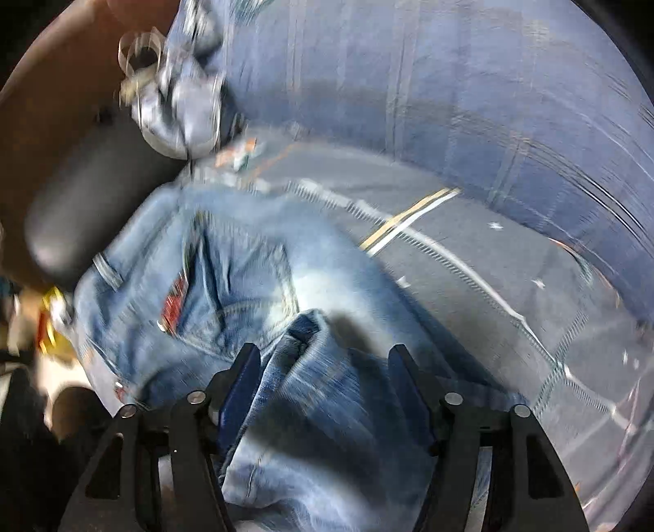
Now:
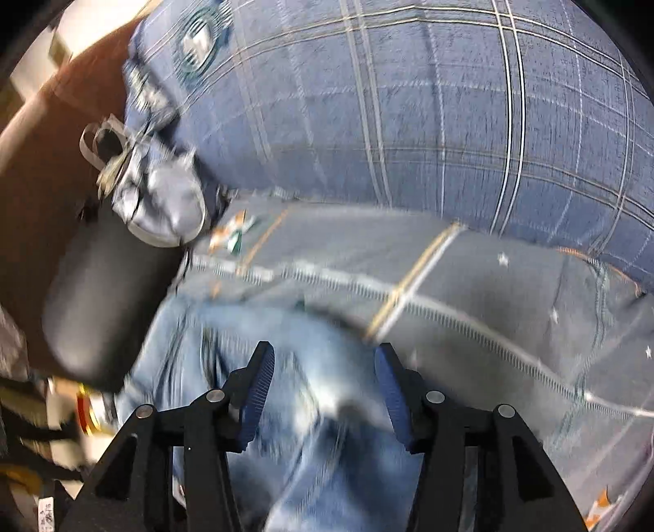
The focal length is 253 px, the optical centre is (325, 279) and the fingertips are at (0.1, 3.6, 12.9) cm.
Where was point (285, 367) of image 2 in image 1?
[272, 254]
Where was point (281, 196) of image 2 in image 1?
[295, 133]
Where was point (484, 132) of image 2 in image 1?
[498, 110]
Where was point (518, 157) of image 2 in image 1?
[525, 139]
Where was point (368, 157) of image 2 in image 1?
[387, 110]
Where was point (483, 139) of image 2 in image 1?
[495, 115]
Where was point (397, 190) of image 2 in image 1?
[407, 144]
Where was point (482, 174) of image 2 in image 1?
[489, 147]
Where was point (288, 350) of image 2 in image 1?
[279, 240]
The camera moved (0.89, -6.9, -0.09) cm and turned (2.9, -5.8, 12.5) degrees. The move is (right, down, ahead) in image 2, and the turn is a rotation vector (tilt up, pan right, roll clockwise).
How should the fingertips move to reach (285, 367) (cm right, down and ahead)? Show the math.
Match in image 1: (272, 254)
Lens distortion: small
Without the rotation = (272, 254) rotated by (-2.9, 5.8, -12.5) degrees = (296, 276)
Disparity in y = 276 − 367 = -91 px
Pixels from centre = 276 − 279 = -3 px
Depth = (focal length × move down − pixels from centre × move ahead) ÷ disparity = (253 × (-6.9) − (-3) × (-0.09)) ÷ (-91) = (-1745.7 − 0.27) ÷ (-91) = -1745.97 ÷ (-91) = 19.2 cm
Right of the camera ≈ -3.2 cm
Down from the camera ≈ 7.0 cm
From the fingertips = (right, down, depth) − fingertips = (-3.2, 7.0, 19.2) − (0.1, 3.6, 12.9) = (-3.3, 3.4, 6.3) cm
Between the fingers? no
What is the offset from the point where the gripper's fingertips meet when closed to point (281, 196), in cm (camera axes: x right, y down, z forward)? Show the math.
Match in image 1: (295, 133)
Lens distortion: too large to triangulate
Depth ≈ 33.6 cm
Right of the camera ≈ -6.2 cm
Down from the camera ≈ -11.6 cm
From the fingertips = (right, down, depth) − fingertips = (-6.2, -11.6, 33.6) − (0.1, 3.6, 12.9) = (-6.3, -15.2, 20.7) cm
Between the fingers? no
